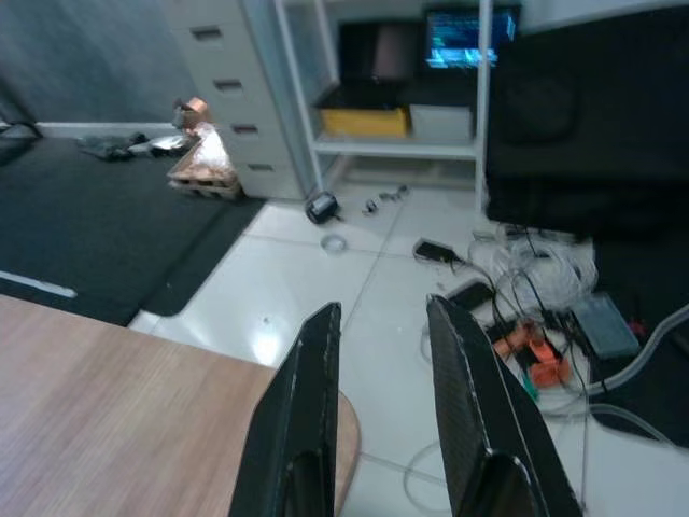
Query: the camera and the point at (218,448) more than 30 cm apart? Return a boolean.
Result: false
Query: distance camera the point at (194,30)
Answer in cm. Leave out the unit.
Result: 118.2
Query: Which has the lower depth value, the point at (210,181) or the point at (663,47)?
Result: point at (663,47)
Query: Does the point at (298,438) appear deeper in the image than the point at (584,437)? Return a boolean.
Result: false
